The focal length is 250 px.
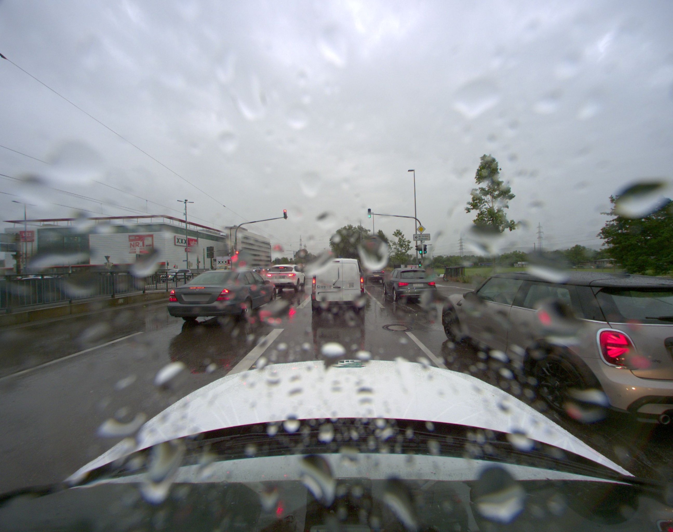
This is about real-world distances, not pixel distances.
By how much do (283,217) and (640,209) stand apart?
39729mm

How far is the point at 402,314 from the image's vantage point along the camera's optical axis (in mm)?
9702

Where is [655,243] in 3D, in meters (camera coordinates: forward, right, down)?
(31.83, 39.73, -2.67)

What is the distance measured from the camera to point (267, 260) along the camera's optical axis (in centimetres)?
1434

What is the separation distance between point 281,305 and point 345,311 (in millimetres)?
7438

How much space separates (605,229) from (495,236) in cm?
2702

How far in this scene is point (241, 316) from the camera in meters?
6.72

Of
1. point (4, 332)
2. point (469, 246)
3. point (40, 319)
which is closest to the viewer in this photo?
point (4, 332)

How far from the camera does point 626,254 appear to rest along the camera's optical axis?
29.6 meters

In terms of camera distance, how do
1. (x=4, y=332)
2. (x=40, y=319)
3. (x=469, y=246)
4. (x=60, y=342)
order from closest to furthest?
(x=4, y=332)
(x=40, y=319)
(x=60, y=342)
(x=469, y=246)

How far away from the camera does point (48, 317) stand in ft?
23.3

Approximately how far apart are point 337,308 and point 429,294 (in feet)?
13.3

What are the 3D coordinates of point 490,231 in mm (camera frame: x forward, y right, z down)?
(16405, 9732, -2105)

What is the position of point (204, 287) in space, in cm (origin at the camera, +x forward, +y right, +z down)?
(618, -335, 56)

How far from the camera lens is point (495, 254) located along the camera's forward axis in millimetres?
16431

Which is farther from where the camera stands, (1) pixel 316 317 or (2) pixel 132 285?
(2) pixel 132 285

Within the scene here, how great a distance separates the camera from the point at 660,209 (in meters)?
26.3

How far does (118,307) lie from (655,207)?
161 ft

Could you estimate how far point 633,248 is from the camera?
31.5 meters

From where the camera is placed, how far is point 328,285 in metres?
7.72

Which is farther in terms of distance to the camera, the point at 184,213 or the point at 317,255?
the point at 184,213

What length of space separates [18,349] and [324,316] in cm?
789
